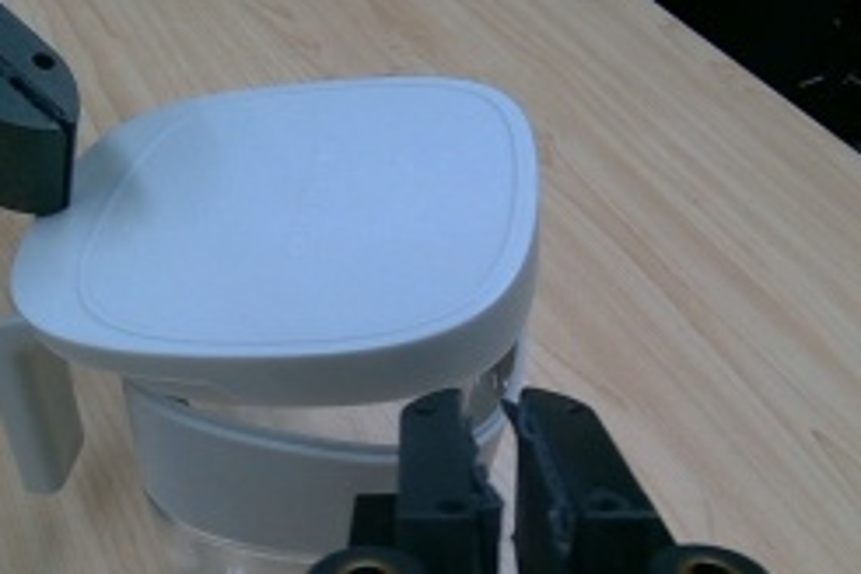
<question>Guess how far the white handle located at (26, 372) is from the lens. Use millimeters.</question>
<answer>157 millimeters.</answer>
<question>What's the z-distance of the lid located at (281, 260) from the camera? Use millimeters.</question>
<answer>127 millimeters.</answer>
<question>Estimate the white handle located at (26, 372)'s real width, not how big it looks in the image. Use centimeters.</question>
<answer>1.6 centimeters.</answer>
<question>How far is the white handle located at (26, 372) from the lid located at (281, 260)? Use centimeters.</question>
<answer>6.8 centimeters.</answer>
